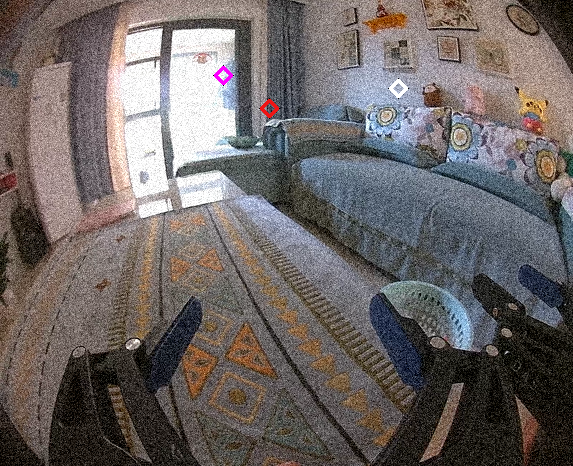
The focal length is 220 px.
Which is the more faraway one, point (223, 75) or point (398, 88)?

point (223, 75)

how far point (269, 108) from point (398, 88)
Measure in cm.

150

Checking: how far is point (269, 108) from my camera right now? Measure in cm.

229

